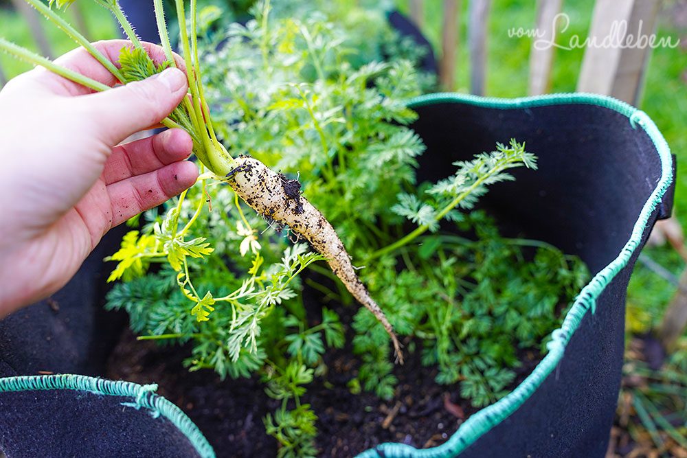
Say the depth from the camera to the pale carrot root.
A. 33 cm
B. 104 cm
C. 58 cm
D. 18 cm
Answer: A. 33 cm
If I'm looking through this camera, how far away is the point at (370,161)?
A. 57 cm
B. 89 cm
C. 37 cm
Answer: C. 37 cm
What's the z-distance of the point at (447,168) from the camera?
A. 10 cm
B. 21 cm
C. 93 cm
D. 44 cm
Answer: D. 44 cm
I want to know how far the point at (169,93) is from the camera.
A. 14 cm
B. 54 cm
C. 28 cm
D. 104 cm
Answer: C. 28 cm
